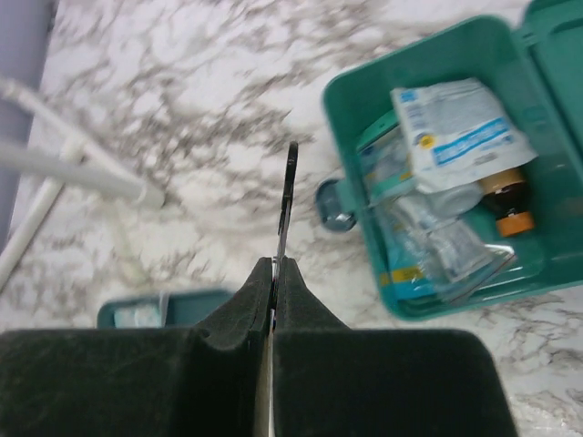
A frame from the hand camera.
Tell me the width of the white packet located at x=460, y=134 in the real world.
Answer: 0.091 meters
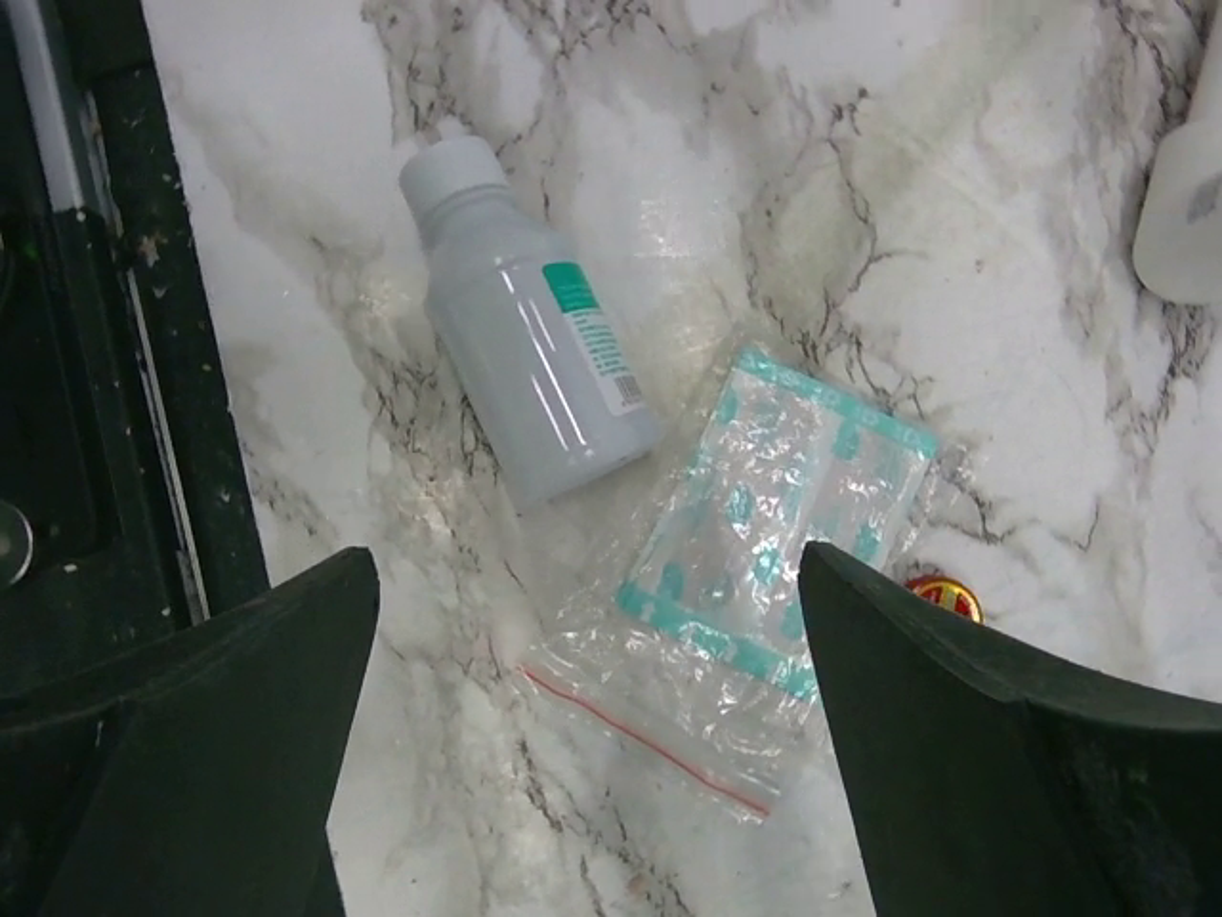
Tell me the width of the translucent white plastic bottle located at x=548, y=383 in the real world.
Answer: 0.042 meters
